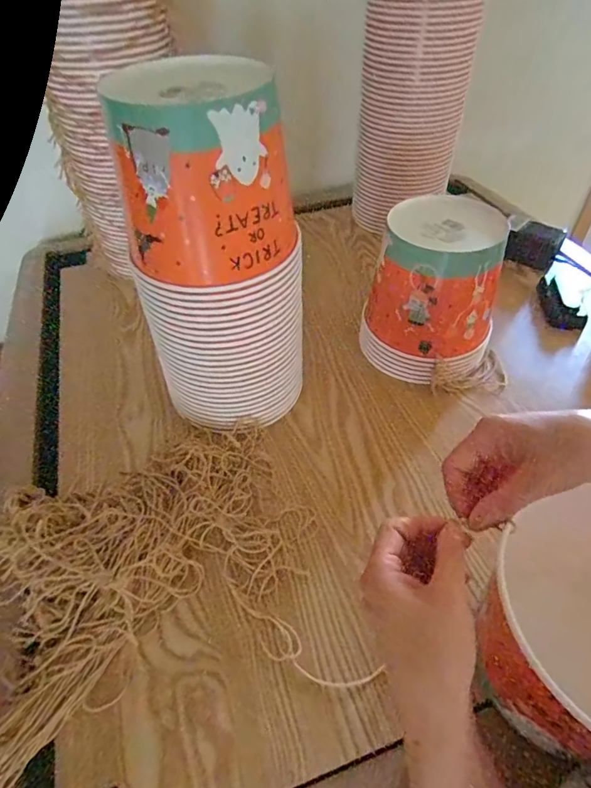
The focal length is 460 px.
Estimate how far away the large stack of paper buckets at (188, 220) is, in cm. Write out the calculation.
Edge pixels: (181, 55), (249, 425)
Real span ≈ 36.7 cm
Span in the image = sqrt((249 - 181)^2 + (425 - 55)^2) = 376 px
Depth = focal length * real span / span in the image = 460 * 36.7 / 376 = 44.9 cm
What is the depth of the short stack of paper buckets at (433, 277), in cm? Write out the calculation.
Edge pixels: (448, 193), (414, 384)
Real span ≈ 23.2 cm
Span in the image = sqrt((448 - 414)^2 + (384 - 193)^2) = 194 px
Depth = focal length * real span / span in the image = 460 * 23.2 / 194 = 55.0 cm
